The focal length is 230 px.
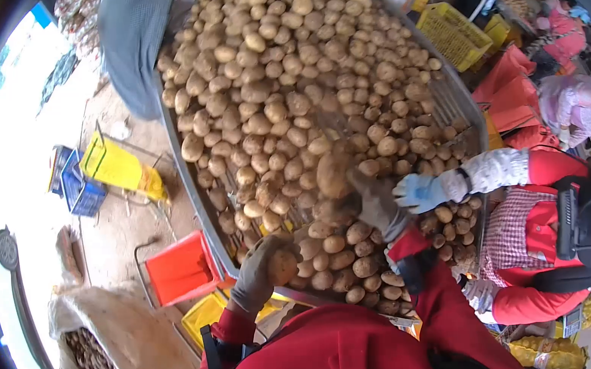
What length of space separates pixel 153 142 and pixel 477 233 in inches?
81.06

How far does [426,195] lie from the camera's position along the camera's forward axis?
1.666 ft

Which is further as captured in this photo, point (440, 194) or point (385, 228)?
point (440, 194)

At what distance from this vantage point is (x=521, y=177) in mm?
375

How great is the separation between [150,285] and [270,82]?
2.641 ft

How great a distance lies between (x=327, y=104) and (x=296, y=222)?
359 millimetres

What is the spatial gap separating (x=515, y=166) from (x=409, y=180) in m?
0.300

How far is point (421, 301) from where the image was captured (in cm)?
32.9

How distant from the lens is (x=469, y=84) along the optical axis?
1823 millimetres

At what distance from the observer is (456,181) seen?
46.3cm

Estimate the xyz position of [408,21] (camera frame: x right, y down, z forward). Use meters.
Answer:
(0.450, -0.712, 0.729)

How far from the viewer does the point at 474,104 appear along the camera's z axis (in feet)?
2.068

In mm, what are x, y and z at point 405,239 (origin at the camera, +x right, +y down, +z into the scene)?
(197, 98, 378)

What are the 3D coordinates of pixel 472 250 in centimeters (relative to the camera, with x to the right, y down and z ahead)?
(56.9, 21.3, 57.3)

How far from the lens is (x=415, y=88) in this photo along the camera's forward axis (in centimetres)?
60.0

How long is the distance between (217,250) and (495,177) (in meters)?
0.743

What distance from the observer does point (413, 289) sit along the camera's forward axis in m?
0.326

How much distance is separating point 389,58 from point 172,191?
1.554 meters

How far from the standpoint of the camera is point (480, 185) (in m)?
0.447

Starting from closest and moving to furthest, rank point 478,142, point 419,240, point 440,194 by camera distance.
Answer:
1. point 419,240
2. point 440,194
3. point 478,142

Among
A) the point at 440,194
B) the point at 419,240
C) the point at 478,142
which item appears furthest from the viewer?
the point at 478,142

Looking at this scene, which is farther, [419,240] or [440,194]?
[440,194]
